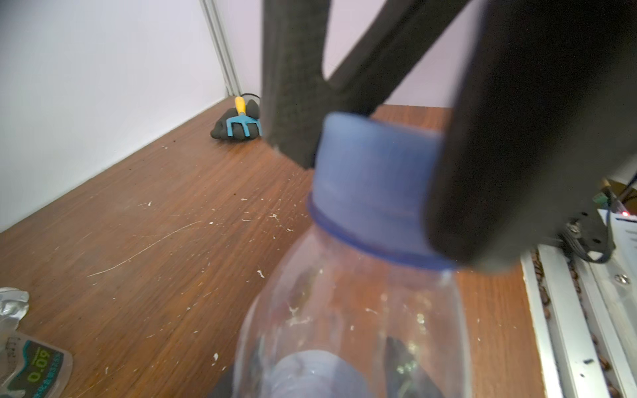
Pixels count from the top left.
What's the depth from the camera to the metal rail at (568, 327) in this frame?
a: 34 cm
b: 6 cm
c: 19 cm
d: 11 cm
c

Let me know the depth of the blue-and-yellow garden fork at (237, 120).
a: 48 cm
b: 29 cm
a

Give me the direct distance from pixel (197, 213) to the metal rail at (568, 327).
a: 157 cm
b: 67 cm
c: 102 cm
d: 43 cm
d

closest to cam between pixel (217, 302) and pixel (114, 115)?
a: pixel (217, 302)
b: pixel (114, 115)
a

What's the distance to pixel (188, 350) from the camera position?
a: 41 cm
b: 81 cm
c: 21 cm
c

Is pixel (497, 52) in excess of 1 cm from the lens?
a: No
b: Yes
b

